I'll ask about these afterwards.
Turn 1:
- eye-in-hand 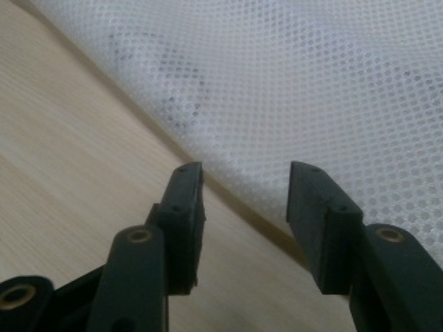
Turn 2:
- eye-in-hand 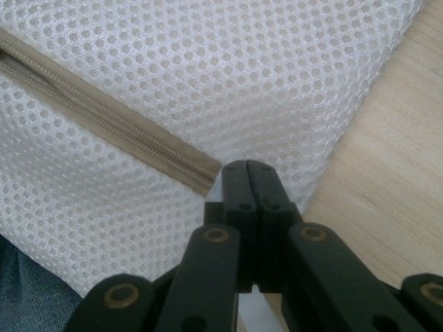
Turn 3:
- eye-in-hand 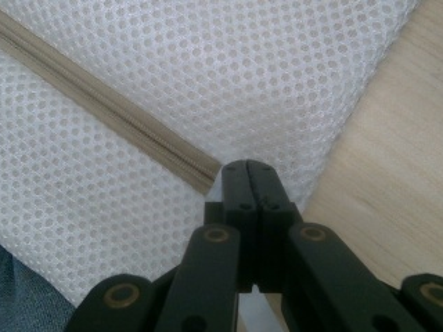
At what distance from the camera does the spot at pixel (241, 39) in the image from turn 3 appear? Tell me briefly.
Somewhere near 3.9 inches.

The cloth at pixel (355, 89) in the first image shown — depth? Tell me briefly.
About 6.2 inches.

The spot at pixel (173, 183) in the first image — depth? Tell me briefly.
Roughly 3.4 inches.

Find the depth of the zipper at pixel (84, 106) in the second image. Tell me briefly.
Looks like 4.4 inches.

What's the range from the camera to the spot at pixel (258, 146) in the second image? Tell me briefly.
4.0 inches, roughly.

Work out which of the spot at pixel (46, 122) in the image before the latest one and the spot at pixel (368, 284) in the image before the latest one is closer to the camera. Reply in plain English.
Should be the spot at pixel (368, 284) in the image before the latest one.

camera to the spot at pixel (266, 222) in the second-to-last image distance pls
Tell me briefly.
Somewhere near 2.5 inches.

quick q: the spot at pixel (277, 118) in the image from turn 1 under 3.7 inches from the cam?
no

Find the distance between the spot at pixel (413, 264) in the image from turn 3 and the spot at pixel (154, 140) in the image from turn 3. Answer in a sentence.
It comes to 3.9 inches.

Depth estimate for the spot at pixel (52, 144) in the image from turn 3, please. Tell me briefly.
Around 4.0 inches.

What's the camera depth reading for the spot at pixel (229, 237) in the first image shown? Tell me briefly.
About 5.4 inches from the camera.

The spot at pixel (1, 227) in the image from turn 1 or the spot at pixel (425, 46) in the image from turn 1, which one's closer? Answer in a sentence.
Pretty sure it's the spot at pixel (1, 227) in the image from turn 1.

